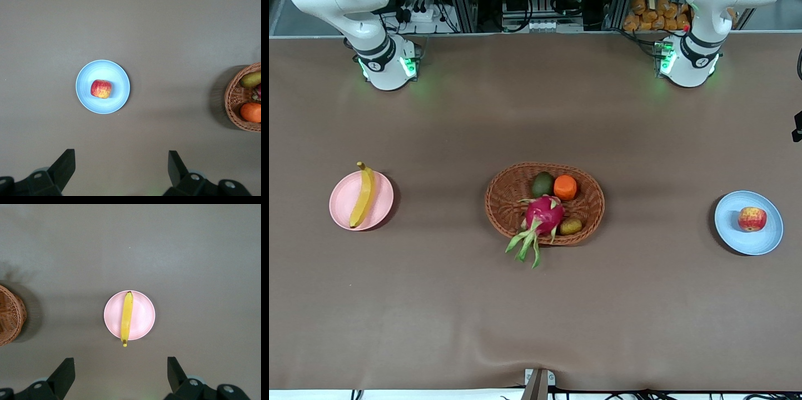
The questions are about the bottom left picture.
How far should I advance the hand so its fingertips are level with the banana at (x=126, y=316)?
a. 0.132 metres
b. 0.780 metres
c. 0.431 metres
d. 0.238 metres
c.
